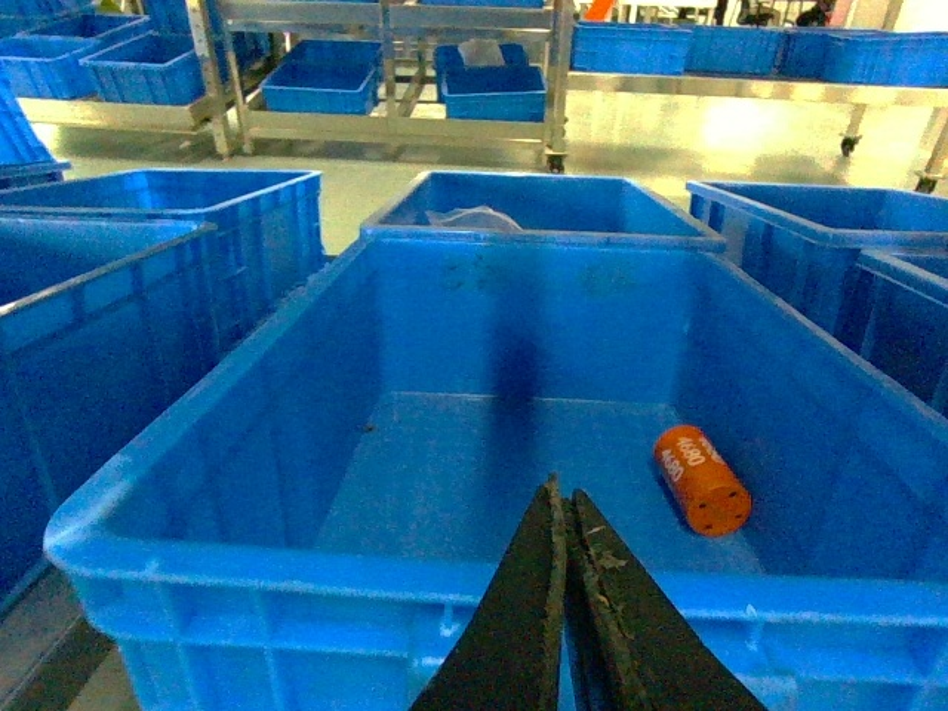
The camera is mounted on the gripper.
Assuming x increases rightward, does the orange cap at (713, 499) have a smaller x-coordinate than the image's centre pixel? Answer: no
Is it true that the orange cap at (713, 499) is anywhere but the right half of the image? Answer: no
